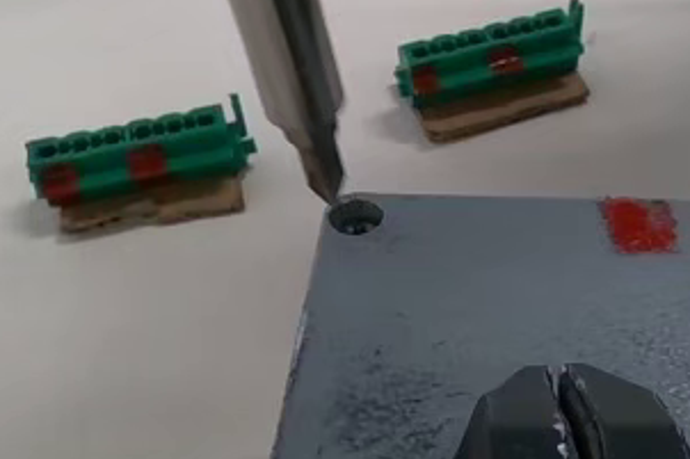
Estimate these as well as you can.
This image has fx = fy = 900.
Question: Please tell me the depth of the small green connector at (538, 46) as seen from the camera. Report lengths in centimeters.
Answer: 21.9cm

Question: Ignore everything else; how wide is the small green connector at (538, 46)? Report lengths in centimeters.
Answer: 1.5cm

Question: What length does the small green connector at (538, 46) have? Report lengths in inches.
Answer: 1.9in

